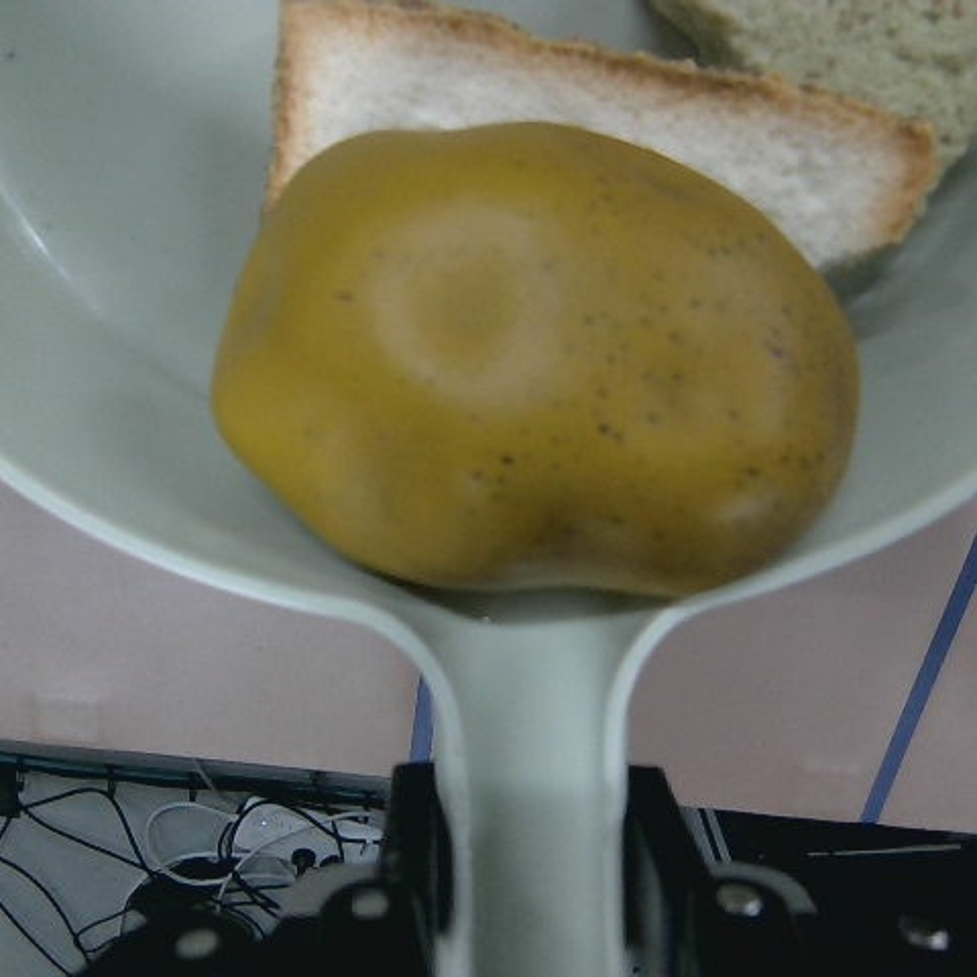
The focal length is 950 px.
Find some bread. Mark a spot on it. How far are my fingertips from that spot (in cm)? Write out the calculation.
Where the fingertips would meet: pixel (529, 829), depth ≈ 16.0 cm
Bread: pixel (829, 163), depth ≈ 15.1 cm
Ahead = object depth - fingertip depth = 15.1 - 16.0 = -0.9 cm
Right of the fingertips ≈ 4.7 cm
Down from the fingertips ≈ -10.9 cm
Straight-line distance = sqrt(ahead^2 + right^2 + down^2) = sqrt((-0.9)^2 + 4.7^2 + (-10.9)^2) = 11.9 cm
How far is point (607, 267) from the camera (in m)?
0.117
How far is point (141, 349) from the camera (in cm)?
17.7
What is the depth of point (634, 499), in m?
0.116
